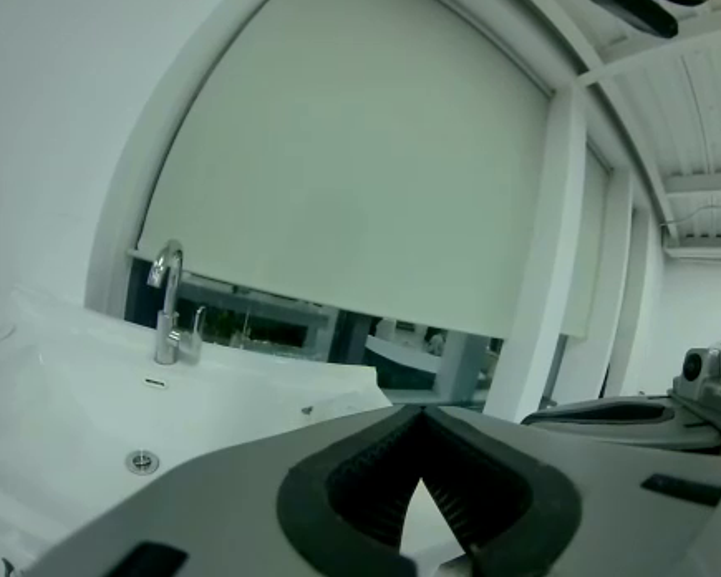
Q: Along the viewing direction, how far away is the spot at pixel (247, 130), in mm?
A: 692 millimetres
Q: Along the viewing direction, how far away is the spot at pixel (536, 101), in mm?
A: 1025 millimetres
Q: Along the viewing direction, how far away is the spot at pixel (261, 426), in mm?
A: 422 millimetres
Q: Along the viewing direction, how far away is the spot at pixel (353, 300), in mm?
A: 869 millimetres
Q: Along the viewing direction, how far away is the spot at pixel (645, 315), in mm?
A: 1650 millimetres
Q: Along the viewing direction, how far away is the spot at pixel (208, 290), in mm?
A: 1235 millimetres
